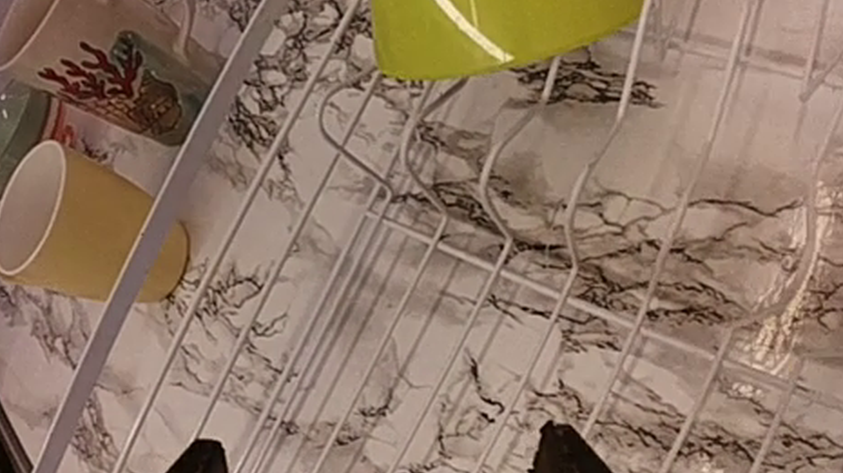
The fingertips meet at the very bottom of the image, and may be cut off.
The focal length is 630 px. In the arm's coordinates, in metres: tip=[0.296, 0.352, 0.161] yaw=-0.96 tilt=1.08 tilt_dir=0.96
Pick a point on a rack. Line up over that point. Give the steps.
Rack: at (396, 198)
Where the gripper would land: (590, 461)
Offset right in the image ≈ -0.079 m
Offset up in the image ≈ 0.131 m
Image right, in the arm's axes = (cos(yaw), sin(yaw)) = (cos(-0.96), sin(-0.96)) = (0.574, -0.819)
Image up, in the arm's axes = (-sin(yaw), cos(yaw)) = (0.819, 0.574)
Move = offset right × image right + offset up × image up = -0.079 × (0.574, -0.819) + 0.131 × (0.819, 0.574) = (0.062, 0.140) m
Goal = tip + move = (0.296, 0.352) + (0.062, 0.140) = (0.358, 0.492) m
Length of the move = √(0.062² + 0.140²) = 0.153 m
Lined up before moving (within 0.02 m)? 0.153 ≥ 0.02, so no
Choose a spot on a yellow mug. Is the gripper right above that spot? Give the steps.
Yellow mug: at (69, 220)
Where the gripper would land: (590, 461)
Offset right in the image ≈ -0.218 m
Offset up in the image ≈ 0.118 m
Image right, in the arm's axes = (cos(yaw), sin(yaw)) = (cos(-0.96), sin(-0.96)) = (0.574, -0.819)
Image up, in the arm's axes = (-sin(yaw), cos(yaw)) = (0.819, 0.574)
Move = offset right × image right + offset up × image up = -0.218 × (0.574, -0.819) + 0.118 × (0.819, 0.574) = (-0.028, 0.246) m
Goal = tip + move = (0.296, 0.352) + (-0.028, 0.246) = (0.268, 0.598) m
Length of the move = √((-0.028)² + 0.246²) = 0.248 m
Lined up (within 0.02 m)? 0.248 ≥ 0.02, so no
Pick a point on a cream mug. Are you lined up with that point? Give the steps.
Cream mug: at (82, 38)
Where the gripper would land: (590, 461)
Offset right in the image ≈ -0.214 m
Offset up in the image ≈ 0.222 m
Image right, in the arm's axes = (cos(yaw), sin(yaw)) = (cos(-0.96), sin(-0.96)) = (0.574, -0.819)
Image up, in the arm's axes = (-sin(yaw), cos(yaw)) = (0.819, 0.574)
Move = offset right × image right + offset up × image up = -0.214 × (0.574, -0.819) + 0.222 × (0.819, 0.574) = (0.059, 0.303) m
Goal = tip + move = (0.296, 0.352) + (0.059, 0.303) = (0.355, 0.655) m
Length of the move = √(0.059² + 0.303²) = 0.309 m
Lined up (within 0.02 m)? 0.309 ≥ 0.02, so no
